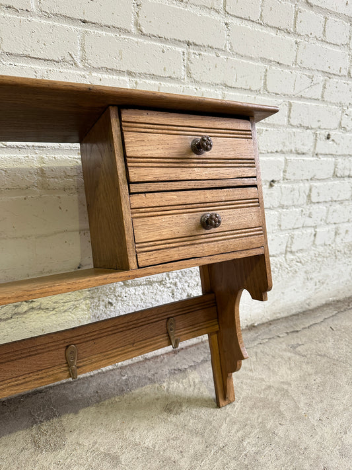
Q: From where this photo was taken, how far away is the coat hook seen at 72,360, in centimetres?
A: The coat hook seen at 72,360 lies at roughly 65 centimetres from the camera.
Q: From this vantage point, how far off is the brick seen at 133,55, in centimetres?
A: In this image, the depth of the brick seen at 133,55 is roughly 80 centimetres.
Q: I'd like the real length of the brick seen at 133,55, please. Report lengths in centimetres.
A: The longest measurement of the brick seen at 133,55 is around 18 centimetres.
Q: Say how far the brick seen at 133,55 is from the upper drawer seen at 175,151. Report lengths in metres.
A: The 3D distance between the brick seen at 133,55 and the upper drawer seen at 175,151 comes to 0.32 metres.
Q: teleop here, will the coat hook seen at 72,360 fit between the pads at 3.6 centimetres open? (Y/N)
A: Y
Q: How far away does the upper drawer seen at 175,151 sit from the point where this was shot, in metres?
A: The upper drawer seen at 175,151 appears at a camera distance of 0.57 metres.
